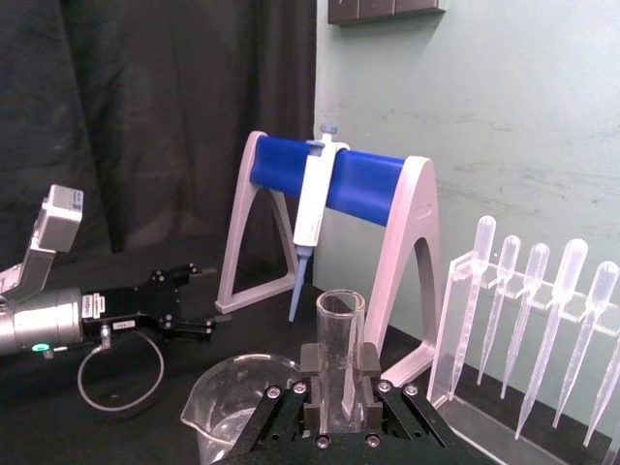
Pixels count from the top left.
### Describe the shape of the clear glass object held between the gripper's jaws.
It is a tall, narrow cylinder.

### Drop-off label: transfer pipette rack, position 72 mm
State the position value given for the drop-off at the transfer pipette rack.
The drop-off position is 72 mm.

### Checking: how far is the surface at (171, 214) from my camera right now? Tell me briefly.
Its depth is about 34.6 inches.

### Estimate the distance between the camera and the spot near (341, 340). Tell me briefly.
Maybe 5.4 inches.

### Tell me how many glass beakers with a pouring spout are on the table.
There is one glass beaker with a pouring spout.

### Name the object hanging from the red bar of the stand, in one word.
Pipette (the bar is blue, not red).

